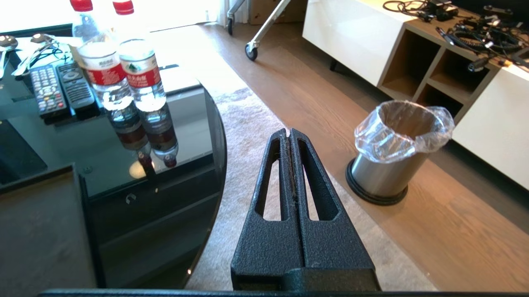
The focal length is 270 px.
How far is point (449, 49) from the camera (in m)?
0.944
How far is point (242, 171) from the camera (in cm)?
103.8
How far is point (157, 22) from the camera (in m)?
1.850
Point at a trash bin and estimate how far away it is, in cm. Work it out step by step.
Position in the image: (425, 125)
Edges: (356, 193), (424, 106)
Size in the image = sqrt((424 - 356)^2 + (193 - 106)^2) = 110 px
Actual size ≈ 36.9 cm
Distance from the camera = focal length * actual size / size in the image = 270 * 36.9 / 110 = 90.6 cm
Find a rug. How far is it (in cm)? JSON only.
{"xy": [250, 121], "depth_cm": 124.1}
